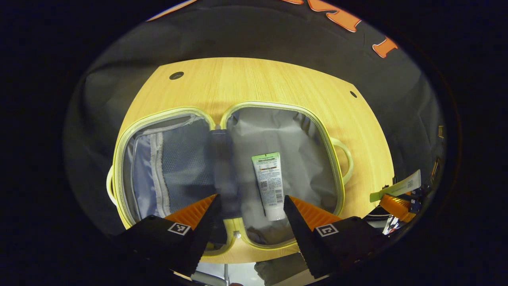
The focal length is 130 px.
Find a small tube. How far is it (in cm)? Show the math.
Position in the image: (267, 162)
Opposite edges: (258, 189), (282, 185)
Size in pixels = √((282 - 258)² + (189 - 185)²) = 24 px
Actual size ≈ 4.6 cm
Depth = focal length · actual size / size in pixels = 130 · 4.6 / 24 = 24.9 cm
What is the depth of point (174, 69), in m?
0.354
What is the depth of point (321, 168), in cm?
25.5
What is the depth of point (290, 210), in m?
0.118
